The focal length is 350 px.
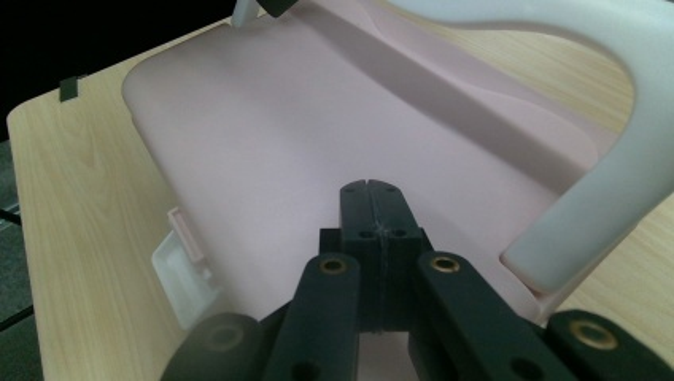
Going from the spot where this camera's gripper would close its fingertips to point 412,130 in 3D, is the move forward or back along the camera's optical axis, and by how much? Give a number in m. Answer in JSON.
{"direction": "forward", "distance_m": 0.043}

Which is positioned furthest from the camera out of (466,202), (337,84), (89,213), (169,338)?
(89,213)

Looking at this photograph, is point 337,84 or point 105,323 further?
point 105,323

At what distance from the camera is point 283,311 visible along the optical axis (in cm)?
6.5

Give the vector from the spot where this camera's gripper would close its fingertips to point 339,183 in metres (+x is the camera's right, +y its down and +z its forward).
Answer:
(-0.008, -0.009, 0.022)

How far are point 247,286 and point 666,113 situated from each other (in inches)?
4.29

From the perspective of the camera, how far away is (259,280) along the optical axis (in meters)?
0.106

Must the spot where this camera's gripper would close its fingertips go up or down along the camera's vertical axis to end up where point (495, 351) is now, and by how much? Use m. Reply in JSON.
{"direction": "down", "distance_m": 0.017}

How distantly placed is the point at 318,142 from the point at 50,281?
0.907ft

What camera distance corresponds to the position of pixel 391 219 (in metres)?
0.087

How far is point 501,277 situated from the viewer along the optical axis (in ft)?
0.313

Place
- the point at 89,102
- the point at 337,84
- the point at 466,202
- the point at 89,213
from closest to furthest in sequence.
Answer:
1. the point at 466,202
2. the point at 337,84
3. the point at 89,213
4. the point at 89,102

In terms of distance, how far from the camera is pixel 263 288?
0.339ft

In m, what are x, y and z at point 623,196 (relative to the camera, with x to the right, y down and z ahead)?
(0.064, 0.001, 0.076)

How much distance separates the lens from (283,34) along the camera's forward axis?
7.80 inches

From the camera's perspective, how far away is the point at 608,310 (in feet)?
0.768

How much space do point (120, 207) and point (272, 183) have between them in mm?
252

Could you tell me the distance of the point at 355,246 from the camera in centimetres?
7.9

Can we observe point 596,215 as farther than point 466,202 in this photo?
No

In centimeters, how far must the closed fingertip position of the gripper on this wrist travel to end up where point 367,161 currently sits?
3.6

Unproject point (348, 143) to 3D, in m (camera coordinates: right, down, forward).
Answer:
(0.006, -0.020, 0.152)

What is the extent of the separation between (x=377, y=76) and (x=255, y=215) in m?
0.098

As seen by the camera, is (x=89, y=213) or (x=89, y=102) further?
(x=89, y=102)

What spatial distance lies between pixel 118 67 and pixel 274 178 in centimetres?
43.5

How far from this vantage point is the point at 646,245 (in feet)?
0.841

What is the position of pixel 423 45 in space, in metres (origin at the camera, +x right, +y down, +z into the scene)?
(0.048, -0.079, 0.188)

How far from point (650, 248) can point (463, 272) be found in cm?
28.1
